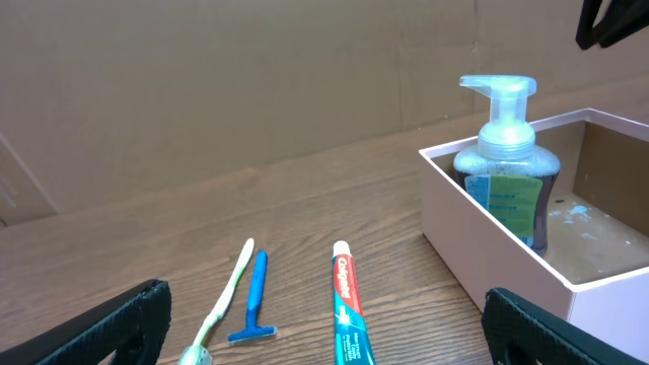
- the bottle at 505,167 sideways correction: 14.2 cm right
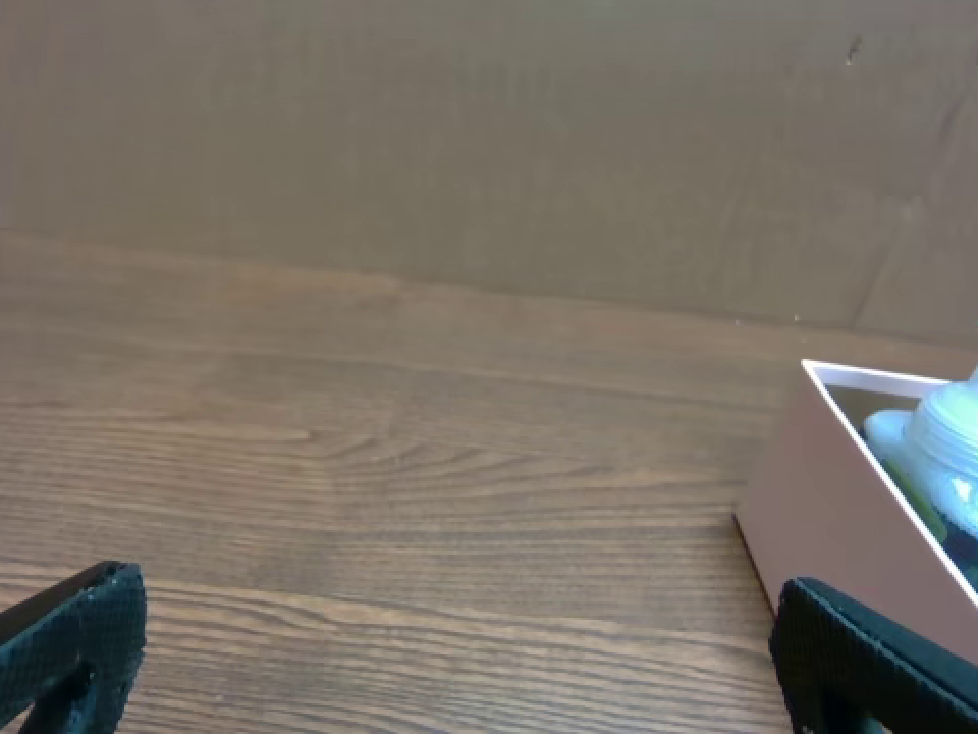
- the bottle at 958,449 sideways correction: 18.9 cm right
